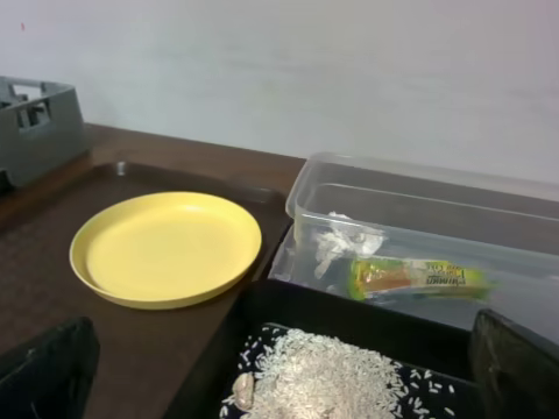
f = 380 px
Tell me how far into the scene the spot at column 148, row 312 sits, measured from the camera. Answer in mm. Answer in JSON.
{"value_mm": 317}
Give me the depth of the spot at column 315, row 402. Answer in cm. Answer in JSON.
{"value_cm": 25.4}
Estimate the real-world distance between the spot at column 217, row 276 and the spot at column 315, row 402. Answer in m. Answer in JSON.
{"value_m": 0.146}
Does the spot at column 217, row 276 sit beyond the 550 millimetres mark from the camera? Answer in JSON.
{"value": false}
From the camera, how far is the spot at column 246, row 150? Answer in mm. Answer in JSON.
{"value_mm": 647}
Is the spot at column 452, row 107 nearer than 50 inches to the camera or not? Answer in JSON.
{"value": true}
